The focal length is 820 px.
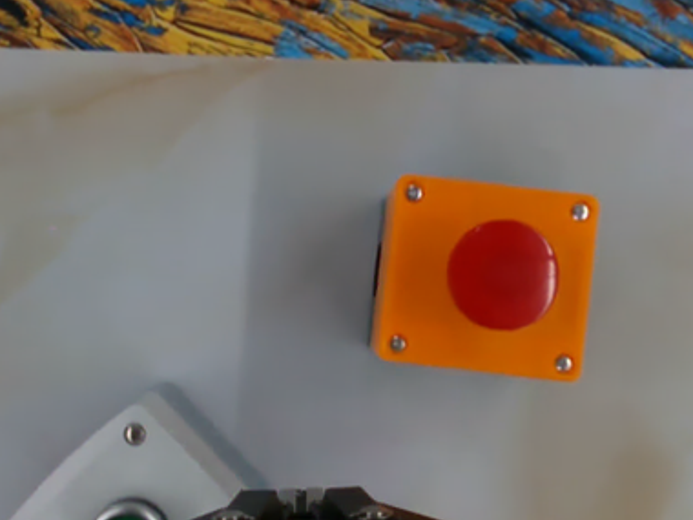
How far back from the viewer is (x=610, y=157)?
1.286ft

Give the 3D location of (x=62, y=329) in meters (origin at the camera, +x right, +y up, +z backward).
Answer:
(-0.130, -0.032, -0.372)

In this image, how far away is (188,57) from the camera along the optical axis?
38.2cm

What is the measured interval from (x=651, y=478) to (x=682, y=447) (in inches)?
0.80

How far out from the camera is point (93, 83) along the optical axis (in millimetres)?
379

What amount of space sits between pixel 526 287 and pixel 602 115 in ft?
0.434

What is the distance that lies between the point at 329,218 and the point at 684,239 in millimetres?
165

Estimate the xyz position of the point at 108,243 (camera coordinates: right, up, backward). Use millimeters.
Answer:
(-110, 8, -375)

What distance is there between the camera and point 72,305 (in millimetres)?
373

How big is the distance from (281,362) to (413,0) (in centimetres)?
17.8

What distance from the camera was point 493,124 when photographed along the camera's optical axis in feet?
1.278

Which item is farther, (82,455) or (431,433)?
(431,433)

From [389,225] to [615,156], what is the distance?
0.423 ft

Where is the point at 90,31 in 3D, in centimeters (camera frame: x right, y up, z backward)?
(-11.8, 10.5, -38.0)

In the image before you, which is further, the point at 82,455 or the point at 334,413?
the point at 334,413

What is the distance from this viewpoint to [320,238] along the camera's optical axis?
38.2cm

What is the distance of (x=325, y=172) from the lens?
383 millimetres

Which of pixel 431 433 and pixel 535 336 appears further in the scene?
pixel 431 433

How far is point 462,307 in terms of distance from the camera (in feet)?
0.982

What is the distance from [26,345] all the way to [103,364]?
36 mm

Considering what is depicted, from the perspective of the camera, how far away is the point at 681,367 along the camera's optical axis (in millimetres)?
389
